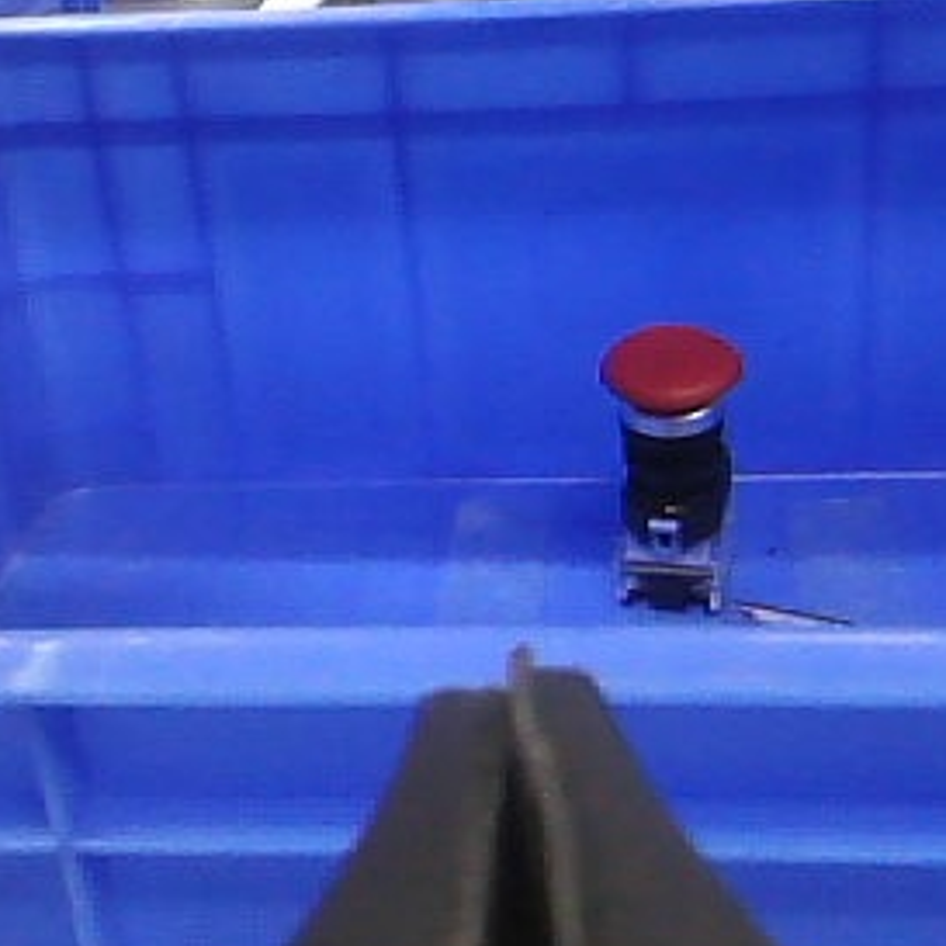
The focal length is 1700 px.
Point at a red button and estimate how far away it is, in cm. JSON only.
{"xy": [670, 365], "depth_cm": 46.7}
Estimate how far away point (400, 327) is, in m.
0.536
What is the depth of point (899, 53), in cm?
48.4
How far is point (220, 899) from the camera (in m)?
0.235
